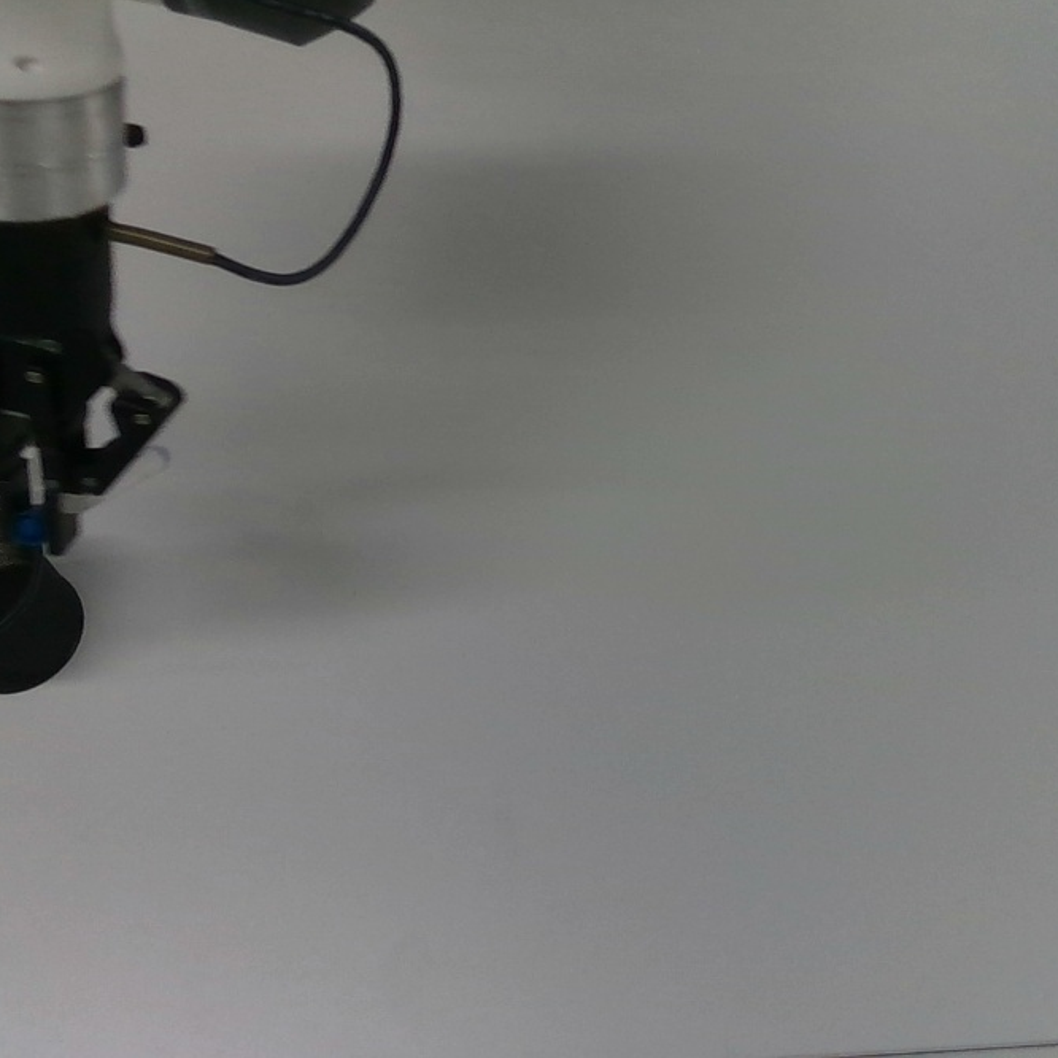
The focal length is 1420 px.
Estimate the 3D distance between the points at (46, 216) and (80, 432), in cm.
12.8
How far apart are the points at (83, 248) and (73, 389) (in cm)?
6.9
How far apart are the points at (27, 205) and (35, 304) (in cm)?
4.6
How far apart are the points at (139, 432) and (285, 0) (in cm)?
18.8
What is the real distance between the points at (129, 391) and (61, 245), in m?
0.076
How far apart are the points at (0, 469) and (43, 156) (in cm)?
17.4
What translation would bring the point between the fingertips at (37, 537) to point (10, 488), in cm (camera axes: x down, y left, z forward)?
-2.3, 0.4, -2.1
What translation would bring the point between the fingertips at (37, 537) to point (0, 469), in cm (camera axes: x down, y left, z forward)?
-3.2, 0.4, -3.2
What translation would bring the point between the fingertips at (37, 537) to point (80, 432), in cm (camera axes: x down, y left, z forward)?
-4.8, -3.2, -3.4
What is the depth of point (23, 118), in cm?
50.4
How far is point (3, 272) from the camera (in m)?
0.543
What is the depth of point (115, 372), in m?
0.599
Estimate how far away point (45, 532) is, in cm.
64.7
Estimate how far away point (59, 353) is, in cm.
58.9
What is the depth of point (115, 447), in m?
0.609
